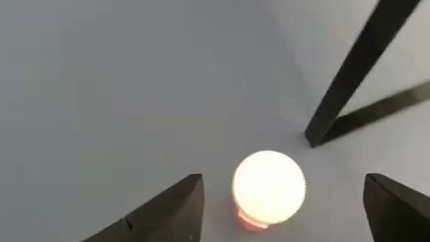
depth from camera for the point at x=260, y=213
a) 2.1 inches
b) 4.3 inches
b
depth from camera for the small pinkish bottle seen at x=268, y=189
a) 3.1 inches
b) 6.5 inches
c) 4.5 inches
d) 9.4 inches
c
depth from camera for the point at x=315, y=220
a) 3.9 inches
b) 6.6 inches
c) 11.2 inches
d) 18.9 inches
b
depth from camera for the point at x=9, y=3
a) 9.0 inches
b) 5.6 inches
a
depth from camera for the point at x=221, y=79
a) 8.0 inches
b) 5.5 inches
a
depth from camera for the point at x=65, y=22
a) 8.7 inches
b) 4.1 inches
a
